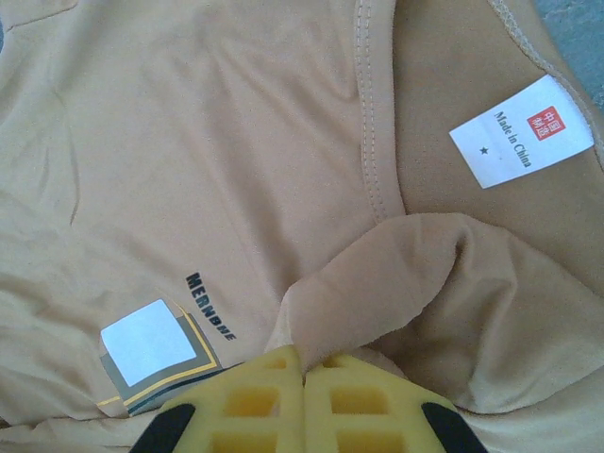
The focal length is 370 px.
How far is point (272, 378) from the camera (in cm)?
7.2
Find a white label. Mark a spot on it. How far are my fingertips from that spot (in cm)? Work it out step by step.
Where the fingertips would meet: pixel (307, 362), depth ≈ 9.3 cm
White label: pixel (538, 127), depth ≈ 12.5 cm
Ahead = object depth - fingertip depth = 12.5 - 9.3 = 3.2 cm
Right of the fingertips ≈ 7.9 cm
Down from the fingertips ≈ -6.8 cm
Straight-line distance = √(ahead² + right² + down²) = √(3.2² + 7.9² + (-6.8)²) = 10.9 cm
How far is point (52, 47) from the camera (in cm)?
21.0
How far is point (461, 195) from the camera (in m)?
0.142
